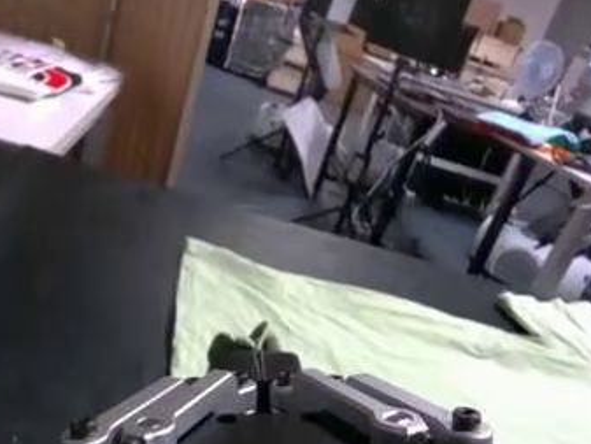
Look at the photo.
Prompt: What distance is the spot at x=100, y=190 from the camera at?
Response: The depth is 53.5 cm.

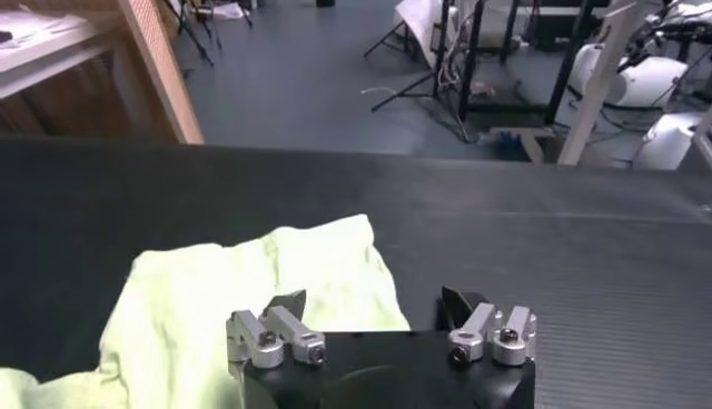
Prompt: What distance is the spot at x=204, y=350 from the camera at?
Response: The depth is 19.8 cm.

